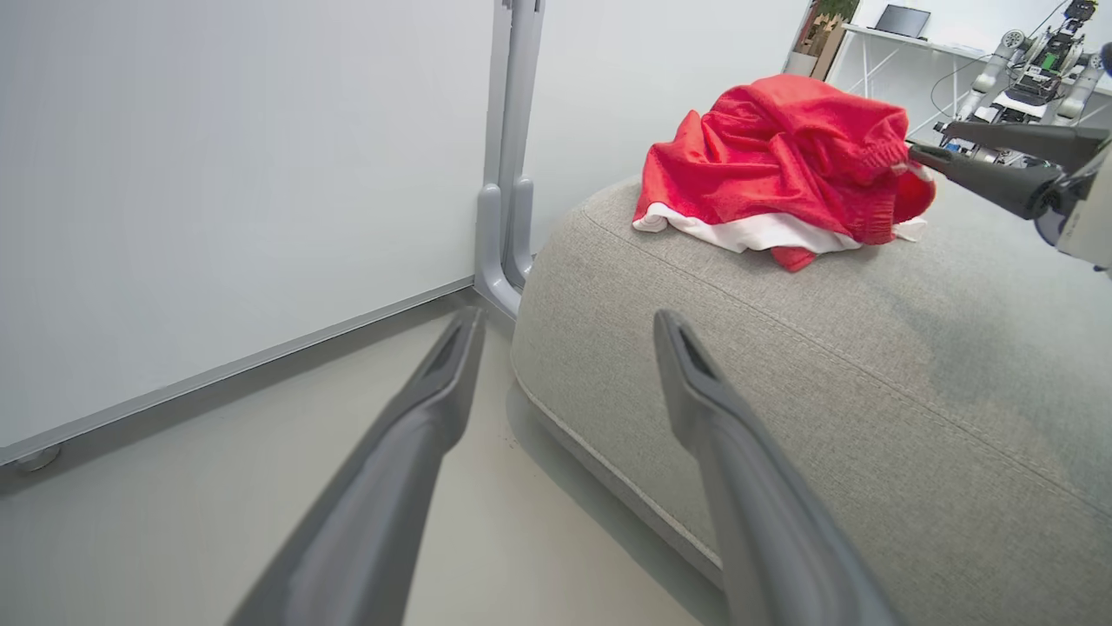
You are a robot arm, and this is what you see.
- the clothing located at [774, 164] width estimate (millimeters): 211
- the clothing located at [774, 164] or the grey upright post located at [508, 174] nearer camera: clothing
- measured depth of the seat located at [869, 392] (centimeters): 26.7
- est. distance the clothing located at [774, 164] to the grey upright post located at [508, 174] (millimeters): 424
